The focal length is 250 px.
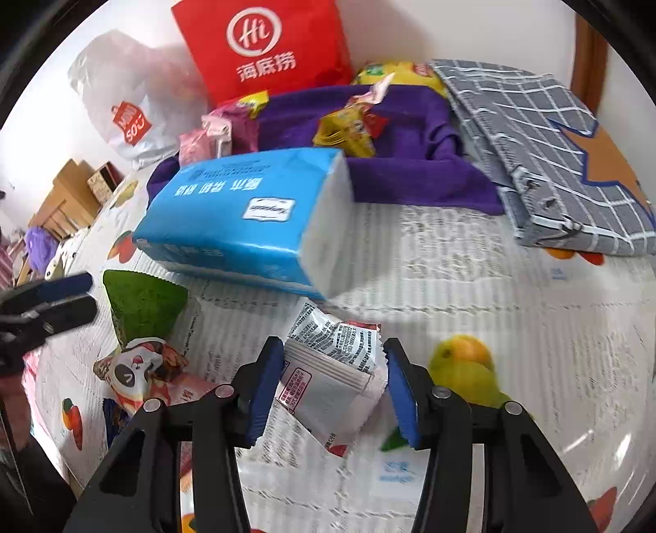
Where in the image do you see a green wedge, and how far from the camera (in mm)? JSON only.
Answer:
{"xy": [144, 304], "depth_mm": 137}

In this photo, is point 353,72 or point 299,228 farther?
point 353,72

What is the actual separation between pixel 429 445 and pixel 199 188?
18.6cm

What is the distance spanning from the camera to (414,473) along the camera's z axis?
0.092 meters

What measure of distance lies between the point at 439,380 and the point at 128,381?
0.162 meters

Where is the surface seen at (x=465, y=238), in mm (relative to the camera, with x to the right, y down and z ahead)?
(94, -29, 160)

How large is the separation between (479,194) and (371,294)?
0.383ft

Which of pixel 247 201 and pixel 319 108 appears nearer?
pixel 247 201

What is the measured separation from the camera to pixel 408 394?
7.7 centimetres

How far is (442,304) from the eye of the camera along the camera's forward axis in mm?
140

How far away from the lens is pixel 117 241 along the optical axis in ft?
0.835

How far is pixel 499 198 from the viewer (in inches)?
6.47

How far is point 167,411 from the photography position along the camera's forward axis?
0.211 feet

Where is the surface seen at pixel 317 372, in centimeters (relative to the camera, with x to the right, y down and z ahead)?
(-0.7, 4.2, 10.8)

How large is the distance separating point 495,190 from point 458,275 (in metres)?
0.088

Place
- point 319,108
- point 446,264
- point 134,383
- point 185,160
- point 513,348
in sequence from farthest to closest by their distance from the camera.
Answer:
1. point 319,108
2. point 185,160
3. point 446,264
4. point 513,348
5. point 134,383

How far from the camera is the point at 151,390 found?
0.092 m

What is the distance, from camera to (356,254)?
0.555 feet
